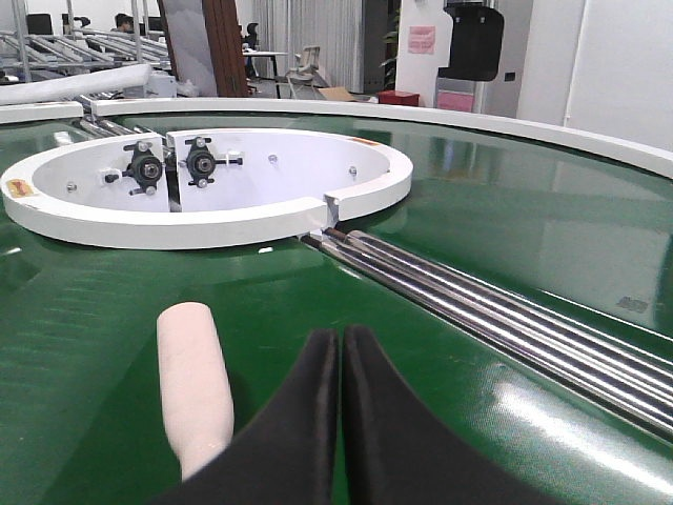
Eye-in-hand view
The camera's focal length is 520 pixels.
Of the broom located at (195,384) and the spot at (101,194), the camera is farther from the spot at (101,194).
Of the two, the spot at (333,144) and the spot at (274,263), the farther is the spot at (333,144).
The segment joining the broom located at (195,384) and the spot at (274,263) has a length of 29.9 centimetres.
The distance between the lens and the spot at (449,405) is 37.4 centimetres.
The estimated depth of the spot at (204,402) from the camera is 28.5 centimetres.
